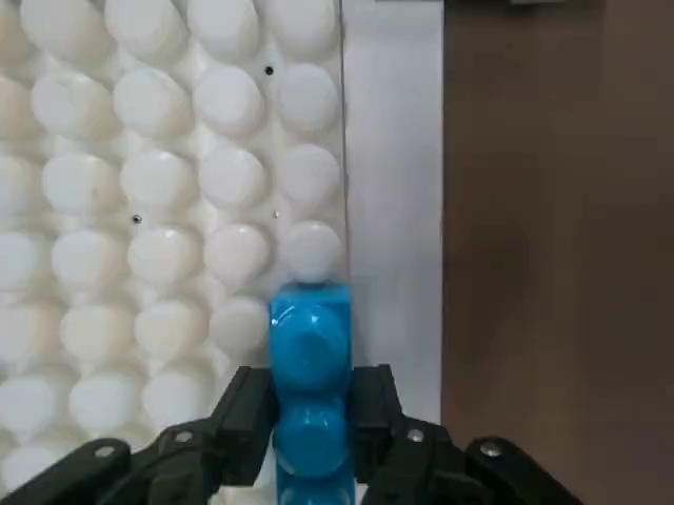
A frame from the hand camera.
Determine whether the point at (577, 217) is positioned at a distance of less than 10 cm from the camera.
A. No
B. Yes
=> A. No
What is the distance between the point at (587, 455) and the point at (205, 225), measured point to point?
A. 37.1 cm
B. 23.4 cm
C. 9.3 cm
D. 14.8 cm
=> B. 23.4 cm
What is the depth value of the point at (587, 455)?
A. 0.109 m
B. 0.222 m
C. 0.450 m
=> B. 0.222 m
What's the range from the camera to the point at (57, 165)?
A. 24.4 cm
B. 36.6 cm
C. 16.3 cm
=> C. 16.3 cm
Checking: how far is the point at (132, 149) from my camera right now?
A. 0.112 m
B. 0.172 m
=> B. 0.172 m
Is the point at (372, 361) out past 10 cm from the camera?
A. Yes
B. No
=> A. Yes
